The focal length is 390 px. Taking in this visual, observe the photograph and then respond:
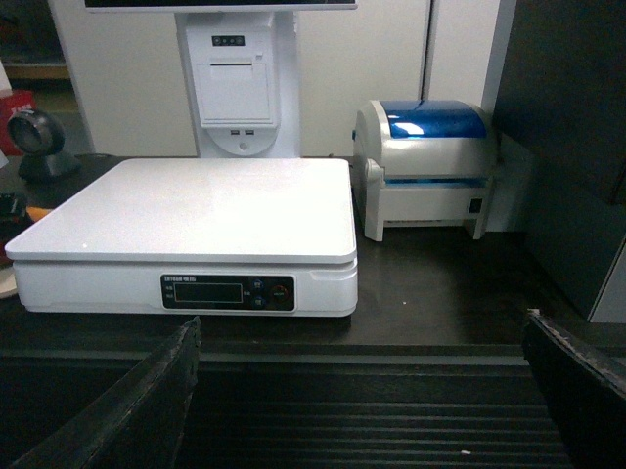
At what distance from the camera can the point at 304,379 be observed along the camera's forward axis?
41.3 cm

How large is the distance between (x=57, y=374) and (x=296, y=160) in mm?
405

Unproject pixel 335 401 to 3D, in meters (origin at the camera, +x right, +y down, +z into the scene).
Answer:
(0.017, 0.171, 0.429)

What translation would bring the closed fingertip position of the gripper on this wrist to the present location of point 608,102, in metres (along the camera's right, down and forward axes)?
(0.211, -0.131, 0.198)

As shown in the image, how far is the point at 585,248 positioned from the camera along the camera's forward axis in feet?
1.36

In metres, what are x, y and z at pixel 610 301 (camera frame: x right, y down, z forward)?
(0.292, 0.058, 0.395)

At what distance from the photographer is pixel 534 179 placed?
51.5 cm

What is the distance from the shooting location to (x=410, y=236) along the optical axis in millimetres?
573

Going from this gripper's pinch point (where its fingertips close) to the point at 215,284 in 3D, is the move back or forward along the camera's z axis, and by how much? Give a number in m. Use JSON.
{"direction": "forward", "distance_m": 0.280}

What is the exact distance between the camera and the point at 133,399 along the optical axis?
72 mm

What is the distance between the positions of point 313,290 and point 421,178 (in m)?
0.23

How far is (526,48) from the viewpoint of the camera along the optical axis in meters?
0.42

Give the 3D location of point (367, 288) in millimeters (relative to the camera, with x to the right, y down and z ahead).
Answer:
(57, 54, 472)

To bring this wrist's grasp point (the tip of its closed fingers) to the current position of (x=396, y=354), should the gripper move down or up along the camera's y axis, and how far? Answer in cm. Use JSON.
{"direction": "down", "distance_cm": 8.8}

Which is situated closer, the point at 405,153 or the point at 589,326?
the point at 589,326

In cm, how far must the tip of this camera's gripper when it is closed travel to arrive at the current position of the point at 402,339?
31.5

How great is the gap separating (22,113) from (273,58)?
51.9 centimetres

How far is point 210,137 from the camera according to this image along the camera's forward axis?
662mm

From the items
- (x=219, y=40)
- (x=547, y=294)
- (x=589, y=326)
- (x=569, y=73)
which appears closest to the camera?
(x=569, y=73)

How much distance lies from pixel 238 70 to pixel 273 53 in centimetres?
5.8

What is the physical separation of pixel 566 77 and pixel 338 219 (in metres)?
0.25

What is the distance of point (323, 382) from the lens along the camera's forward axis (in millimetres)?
415

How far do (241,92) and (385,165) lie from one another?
0.854 ft

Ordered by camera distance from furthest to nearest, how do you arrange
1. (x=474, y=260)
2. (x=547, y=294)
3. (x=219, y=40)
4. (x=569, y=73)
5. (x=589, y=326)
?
(x=219, y=40) > (x=474, y=260) > (x=547, y=294) > (x=589, y=326) > (x=569, y=73)

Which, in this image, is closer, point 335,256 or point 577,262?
point 335,256

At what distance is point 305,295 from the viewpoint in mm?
387

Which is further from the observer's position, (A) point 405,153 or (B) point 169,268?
(A) point 405,153
